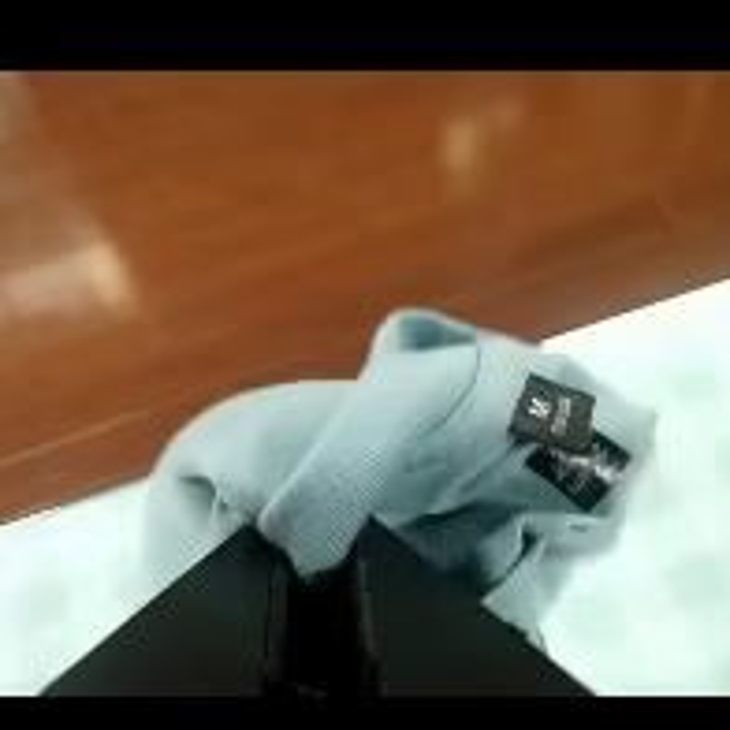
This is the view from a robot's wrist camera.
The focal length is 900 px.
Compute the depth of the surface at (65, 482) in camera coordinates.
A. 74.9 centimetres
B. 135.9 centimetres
A
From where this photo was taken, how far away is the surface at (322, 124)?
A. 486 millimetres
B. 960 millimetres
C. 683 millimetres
B
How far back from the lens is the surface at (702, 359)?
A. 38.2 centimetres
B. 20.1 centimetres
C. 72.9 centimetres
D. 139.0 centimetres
C
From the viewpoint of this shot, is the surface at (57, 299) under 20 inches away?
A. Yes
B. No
B
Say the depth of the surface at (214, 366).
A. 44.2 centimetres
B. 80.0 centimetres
B
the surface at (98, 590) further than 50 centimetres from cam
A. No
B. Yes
B
